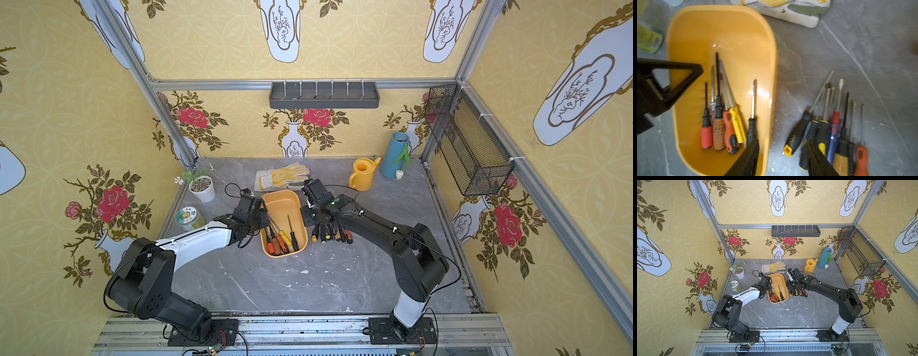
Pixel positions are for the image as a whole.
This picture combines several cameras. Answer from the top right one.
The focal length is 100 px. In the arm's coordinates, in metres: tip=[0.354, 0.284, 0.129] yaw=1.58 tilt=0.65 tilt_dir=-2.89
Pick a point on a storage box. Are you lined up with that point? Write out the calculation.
Storage box: at (698, 30)
Going straight down, the gripper lands at: (789, 123)
Gap right in the image ≈ -0.145 m
Gap up in the image ≈ 0.148 m
Image right, in the arm's axes = (cos(yaw), sin(yaw)) = (cos(1.58), sin(1.58)) = (-0.009, 1.000)
Image up, in the arm's axes = (-sin(yaw), cos(yaw)) = (-1.000, -0.009)
Move = gap right × image right + gap up × image up = -0.145 × (-0.009, 1.000) + 0.148 × (-1.000, -0.009) = (-0.147, -0.146) m
Goal = tip + move = (0.354, 0.284) + (-0.147, -0.146) = (0.207, 0.138) m
Length of the move = √((-0.147)² + (-0.146)²) = 0.207 m
Lined up (within 0.02 m)? 0.207 ≥ 0.02, so no
